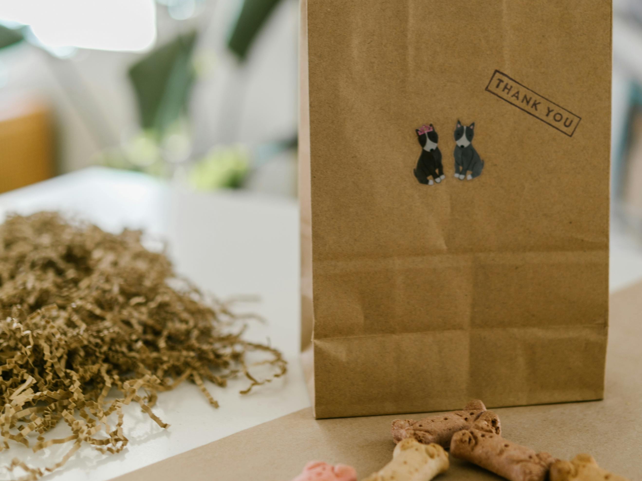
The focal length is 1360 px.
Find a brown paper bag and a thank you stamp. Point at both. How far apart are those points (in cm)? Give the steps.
Brown paper bag: at (455, 180), depth ≈ 59.4 cm
Thank you stamp: at (533, 102), depth ≈ 59.8 cm
Difference in the image plane ≈ 4.9 cm
Depth difference = 59.8 − 59.4 = 0.4 cm
Distance = √(difference in the image plane² + depth difference²) = √(4.9² + 0.4²) = 4.9 cm
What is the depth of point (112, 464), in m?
0.558
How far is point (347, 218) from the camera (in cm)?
58.9
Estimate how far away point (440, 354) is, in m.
0.608
